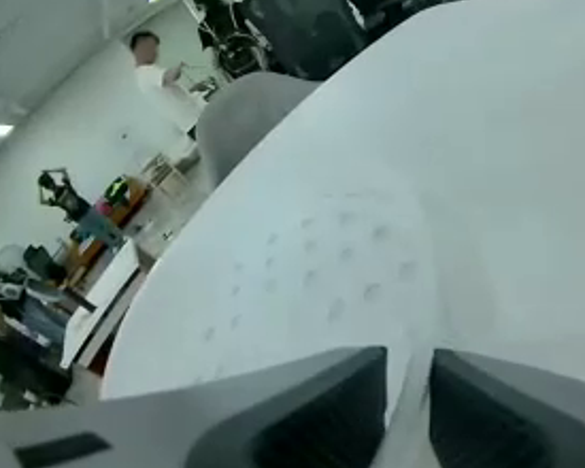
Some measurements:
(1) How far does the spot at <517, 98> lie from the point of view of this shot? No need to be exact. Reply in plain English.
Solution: The range from the camera to the spot at <517, 98> is 18 cm.
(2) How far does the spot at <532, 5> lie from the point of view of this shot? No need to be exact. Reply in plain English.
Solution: The range from the camera to the spot at <532, 5> is 25 cm.
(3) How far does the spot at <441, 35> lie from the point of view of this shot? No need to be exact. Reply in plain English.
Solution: The range from the camera to the spot at <441, 35> is 34 cm.
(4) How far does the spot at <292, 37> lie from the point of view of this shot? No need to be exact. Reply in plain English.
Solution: The range from the camera to the spot at <292, 37> is 151 cm.
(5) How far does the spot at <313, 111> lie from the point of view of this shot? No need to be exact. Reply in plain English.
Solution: The range from the camera to the spot at <313, 111> is 41 cm.
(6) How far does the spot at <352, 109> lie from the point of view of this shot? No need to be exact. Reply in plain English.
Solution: The range from the camera to the spot at <352, 109> is 34 cm.
